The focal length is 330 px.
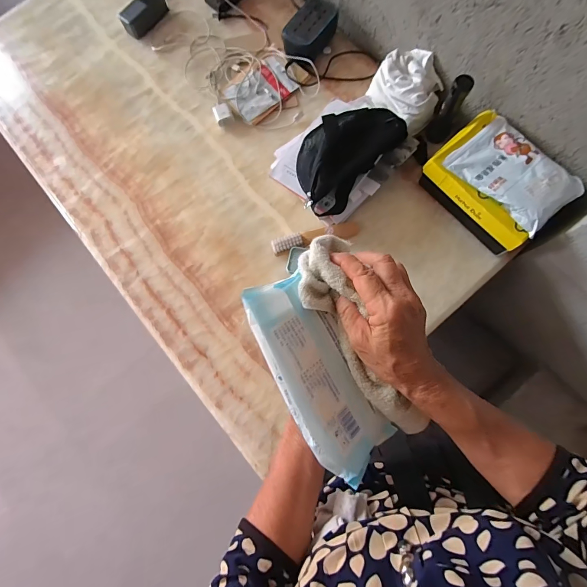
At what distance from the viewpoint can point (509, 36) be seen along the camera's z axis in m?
0.596

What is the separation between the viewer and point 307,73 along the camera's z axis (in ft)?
2.809

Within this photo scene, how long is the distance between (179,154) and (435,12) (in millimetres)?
646

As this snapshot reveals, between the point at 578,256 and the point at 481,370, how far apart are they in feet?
2.756

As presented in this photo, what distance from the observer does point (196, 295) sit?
770 mm

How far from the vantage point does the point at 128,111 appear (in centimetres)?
88.1

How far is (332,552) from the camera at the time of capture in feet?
0.910

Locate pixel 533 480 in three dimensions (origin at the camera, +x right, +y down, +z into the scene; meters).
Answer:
(0.198, 0.154, 0.272)

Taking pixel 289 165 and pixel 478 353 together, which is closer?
pixel 289 165

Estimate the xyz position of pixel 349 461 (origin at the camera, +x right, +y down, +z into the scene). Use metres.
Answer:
(0.051, 0.152, 0.299)

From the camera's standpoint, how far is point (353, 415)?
0.315m

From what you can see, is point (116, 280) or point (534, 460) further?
point (116, 280)

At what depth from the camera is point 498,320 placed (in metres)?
1.005

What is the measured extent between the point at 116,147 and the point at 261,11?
563mm

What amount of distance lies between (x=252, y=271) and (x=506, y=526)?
640 millimetres

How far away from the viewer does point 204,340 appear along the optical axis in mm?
751

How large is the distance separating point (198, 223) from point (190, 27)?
0.577 meters

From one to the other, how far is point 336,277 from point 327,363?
0.083m

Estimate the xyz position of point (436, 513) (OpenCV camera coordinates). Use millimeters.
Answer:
(125, 193, 289)

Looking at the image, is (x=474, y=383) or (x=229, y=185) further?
(x=474, y=383)

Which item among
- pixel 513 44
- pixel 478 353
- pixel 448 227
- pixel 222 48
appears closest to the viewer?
pixel 513 44

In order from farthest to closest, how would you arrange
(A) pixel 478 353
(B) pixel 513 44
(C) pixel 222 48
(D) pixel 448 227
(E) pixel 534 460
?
(A) pixel 478 353 > (C) pixel 222 48 > (D) pixel 448 227 > (B) pixel 513 44 > (E) pixel 534 460

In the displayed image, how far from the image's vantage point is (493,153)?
676 millimetres
